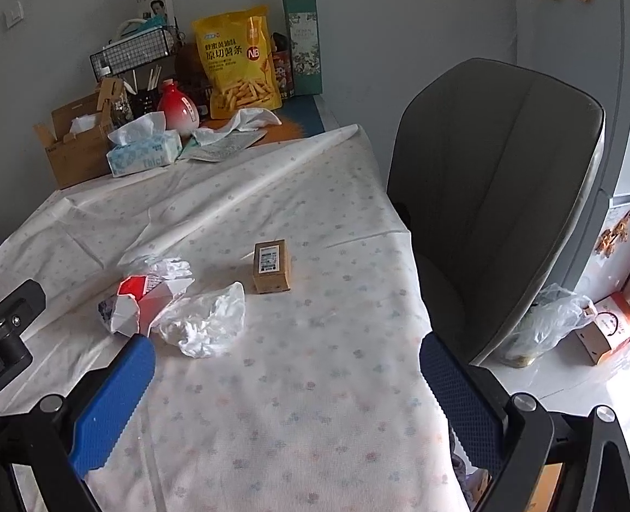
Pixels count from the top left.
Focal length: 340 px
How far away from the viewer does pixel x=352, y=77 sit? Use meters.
0.965 m
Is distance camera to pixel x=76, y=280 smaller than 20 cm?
no
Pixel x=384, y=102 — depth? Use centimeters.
102.1 cm
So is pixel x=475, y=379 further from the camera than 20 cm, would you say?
no
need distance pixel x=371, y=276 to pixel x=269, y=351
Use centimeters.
12.5 cm
